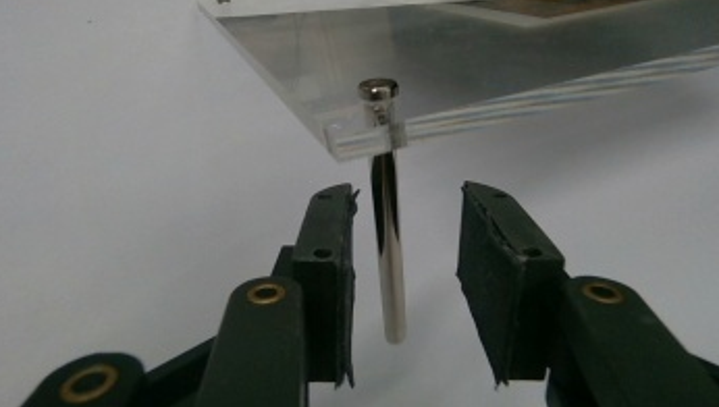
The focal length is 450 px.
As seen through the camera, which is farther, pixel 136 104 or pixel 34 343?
pixel 136 104

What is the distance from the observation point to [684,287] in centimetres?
15.9

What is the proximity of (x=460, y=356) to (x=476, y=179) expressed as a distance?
7.9 cm

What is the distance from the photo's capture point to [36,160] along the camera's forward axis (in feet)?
0.60

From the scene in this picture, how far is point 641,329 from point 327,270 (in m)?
0.05

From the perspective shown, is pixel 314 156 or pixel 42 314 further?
pixel 314 156

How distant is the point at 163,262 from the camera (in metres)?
0.15

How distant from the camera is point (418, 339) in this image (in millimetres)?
142

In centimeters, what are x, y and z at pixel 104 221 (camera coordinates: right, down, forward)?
(-9.4, 0.6, 16.6)

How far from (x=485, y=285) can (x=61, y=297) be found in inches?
5.28

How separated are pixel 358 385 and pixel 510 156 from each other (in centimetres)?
12.2

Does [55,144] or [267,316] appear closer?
[267,316]

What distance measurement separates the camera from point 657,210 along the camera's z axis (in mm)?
183

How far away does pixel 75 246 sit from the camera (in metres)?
0.16

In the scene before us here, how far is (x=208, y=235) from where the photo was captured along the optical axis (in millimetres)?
164

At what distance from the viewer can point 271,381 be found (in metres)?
0.05

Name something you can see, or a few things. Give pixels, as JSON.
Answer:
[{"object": "metal standoff pin", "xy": [387, 246]}]

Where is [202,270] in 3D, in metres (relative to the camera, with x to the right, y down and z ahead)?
(-0.054, 0.023, 0.154)
